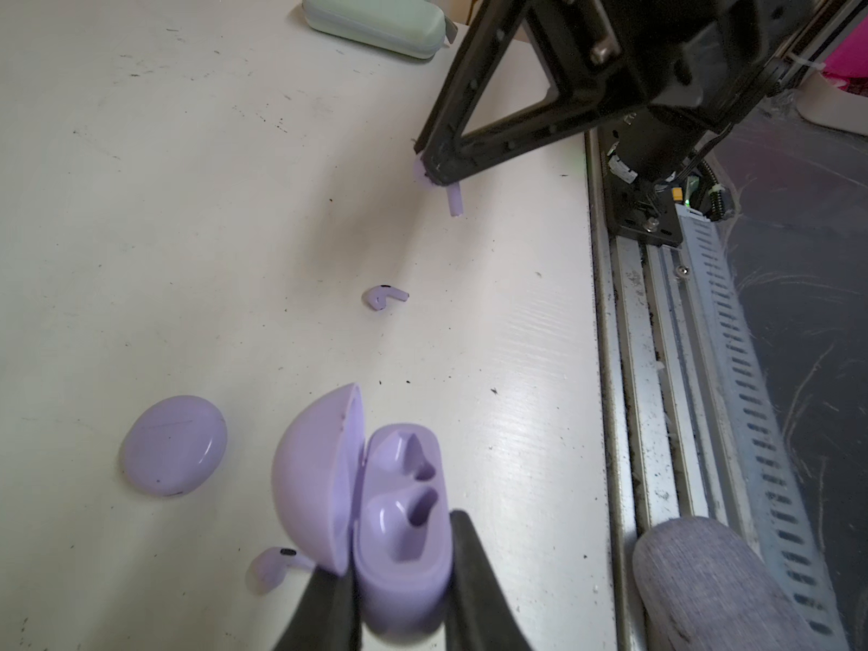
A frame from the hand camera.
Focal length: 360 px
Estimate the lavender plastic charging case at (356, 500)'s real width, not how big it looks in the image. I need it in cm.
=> 4.5 centimeters
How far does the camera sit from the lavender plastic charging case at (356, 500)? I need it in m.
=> 0.081 meters
